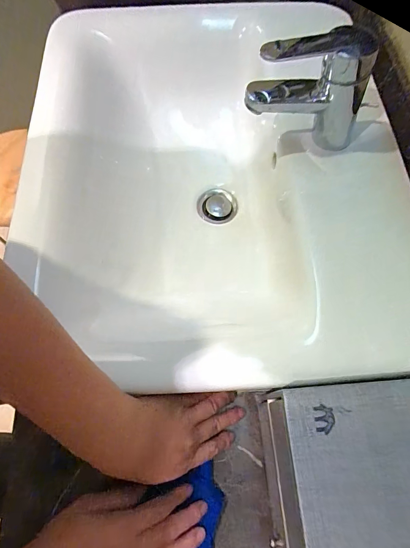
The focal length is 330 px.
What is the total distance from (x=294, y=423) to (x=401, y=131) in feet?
1.277

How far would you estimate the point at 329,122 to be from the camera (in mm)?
364

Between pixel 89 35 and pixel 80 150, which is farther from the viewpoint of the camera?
pixel 89 35

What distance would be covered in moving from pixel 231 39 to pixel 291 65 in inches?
11.14

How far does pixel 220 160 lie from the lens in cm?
52.4

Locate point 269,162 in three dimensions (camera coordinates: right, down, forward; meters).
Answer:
(0.087, -0.150, 0.449)

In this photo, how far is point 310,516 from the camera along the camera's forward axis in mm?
228

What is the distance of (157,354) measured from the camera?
321 millimetres

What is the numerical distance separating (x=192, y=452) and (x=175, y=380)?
70 millimetres

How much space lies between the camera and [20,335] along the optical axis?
0.236 meters

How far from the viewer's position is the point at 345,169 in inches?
15.99

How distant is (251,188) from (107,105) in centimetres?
41.8

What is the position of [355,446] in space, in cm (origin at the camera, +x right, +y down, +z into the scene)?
(11.1, 12.7, 24.4)

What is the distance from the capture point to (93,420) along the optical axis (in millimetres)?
255

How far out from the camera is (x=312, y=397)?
25.8 cm

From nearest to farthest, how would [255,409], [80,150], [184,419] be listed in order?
1. [184,419]
2. [255,409]
3. [80,150]

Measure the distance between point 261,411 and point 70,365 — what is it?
219mm

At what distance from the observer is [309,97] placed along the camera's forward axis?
34.7 centimetres

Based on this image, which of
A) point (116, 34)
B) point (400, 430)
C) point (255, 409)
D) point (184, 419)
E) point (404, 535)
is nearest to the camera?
point (404, 535)

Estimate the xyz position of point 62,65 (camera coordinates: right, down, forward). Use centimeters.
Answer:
(-27.2, -39.9, 63.4)

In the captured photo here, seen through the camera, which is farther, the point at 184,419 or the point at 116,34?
the point at 116,34

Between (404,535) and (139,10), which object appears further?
(139,10)

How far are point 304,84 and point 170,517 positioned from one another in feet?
1.539
